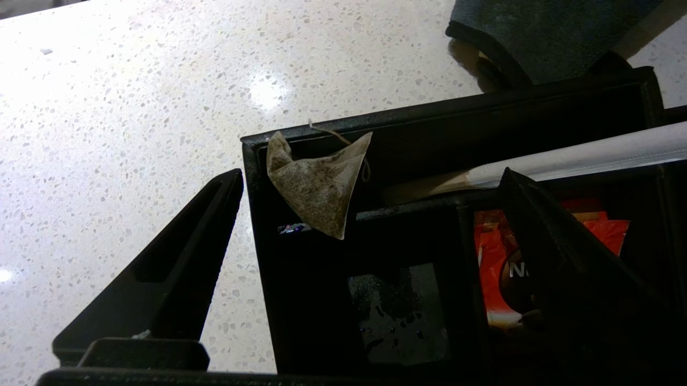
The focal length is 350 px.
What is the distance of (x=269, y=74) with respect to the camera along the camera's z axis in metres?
0.246

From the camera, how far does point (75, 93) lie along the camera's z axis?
25.8 centimetres

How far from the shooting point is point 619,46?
228 mm

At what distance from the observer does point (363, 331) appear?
18.9cm

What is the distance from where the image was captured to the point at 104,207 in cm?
23.4

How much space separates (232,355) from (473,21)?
24.8 centimetres

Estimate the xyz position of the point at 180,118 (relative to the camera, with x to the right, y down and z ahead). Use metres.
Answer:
(-0.116, -0.054, 0.245)

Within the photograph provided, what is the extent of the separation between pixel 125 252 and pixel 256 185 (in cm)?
14.7

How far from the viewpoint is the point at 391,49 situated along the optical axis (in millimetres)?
244

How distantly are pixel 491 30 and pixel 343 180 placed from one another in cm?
15.0

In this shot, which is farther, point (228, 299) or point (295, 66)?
point (295, 66)

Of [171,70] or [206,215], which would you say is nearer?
[206,215]

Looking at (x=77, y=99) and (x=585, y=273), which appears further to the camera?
(x=77, y=99)

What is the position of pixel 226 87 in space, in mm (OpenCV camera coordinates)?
(-84, -76, 247)

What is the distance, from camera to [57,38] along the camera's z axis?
0.892 ft

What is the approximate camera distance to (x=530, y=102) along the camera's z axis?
13.2cm

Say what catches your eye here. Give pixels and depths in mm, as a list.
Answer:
- red sachet [494, 252]: 153 mm
- pyramid tea bag [316, 184]: 122 mm
- black compartment tray [429, 120]: 134 mm

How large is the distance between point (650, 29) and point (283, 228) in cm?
27.5
